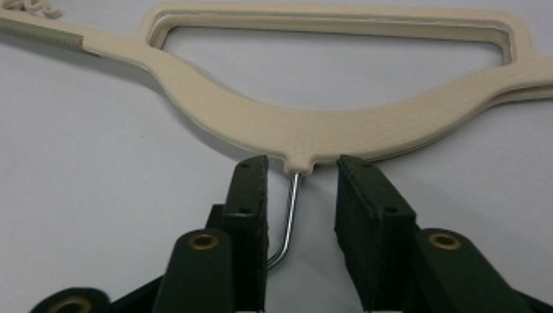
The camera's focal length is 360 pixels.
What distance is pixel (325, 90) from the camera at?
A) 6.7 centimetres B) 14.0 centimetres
B
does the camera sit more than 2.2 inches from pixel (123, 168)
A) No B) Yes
B
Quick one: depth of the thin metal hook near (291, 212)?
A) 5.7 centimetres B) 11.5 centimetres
B
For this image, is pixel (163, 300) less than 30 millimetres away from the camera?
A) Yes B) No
B
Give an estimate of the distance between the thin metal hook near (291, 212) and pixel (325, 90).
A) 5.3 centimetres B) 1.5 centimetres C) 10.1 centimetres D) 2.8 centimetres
A
